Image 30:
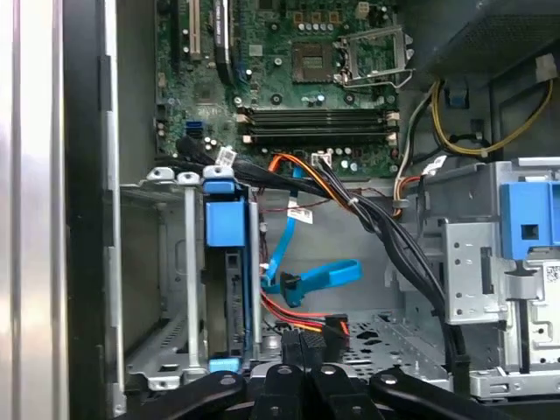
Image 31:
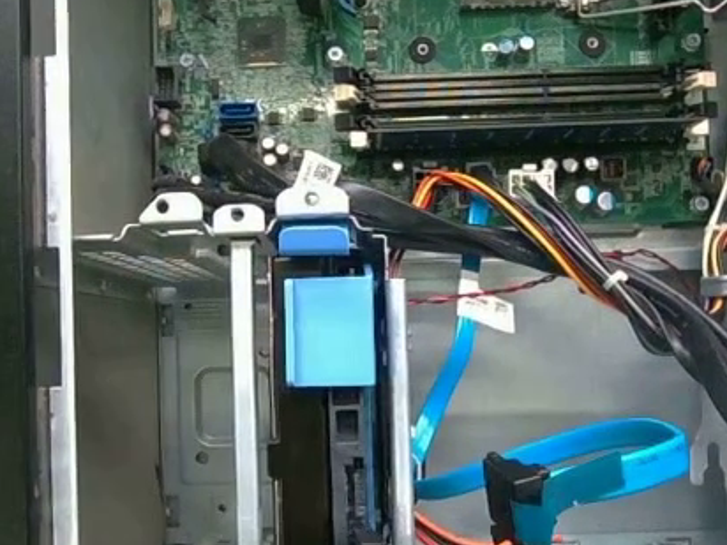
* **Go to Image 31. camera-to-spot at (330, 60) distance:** 31.7 centimetres
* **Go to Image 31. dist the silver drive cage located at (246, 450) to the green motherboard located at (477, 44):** 22.4 centimetres
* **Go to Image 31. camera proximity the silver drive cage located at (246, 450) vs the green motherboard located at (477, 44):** the silver drive cage
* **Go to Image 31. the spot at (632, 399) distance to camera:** 32.3 centimetres
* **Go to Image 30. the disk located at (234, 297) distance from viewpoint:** 21.0 centimetres
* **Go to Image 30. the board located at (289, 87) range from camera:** 35.3 centimetres
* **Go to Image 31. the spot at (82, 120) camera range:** 22.3 centimetres
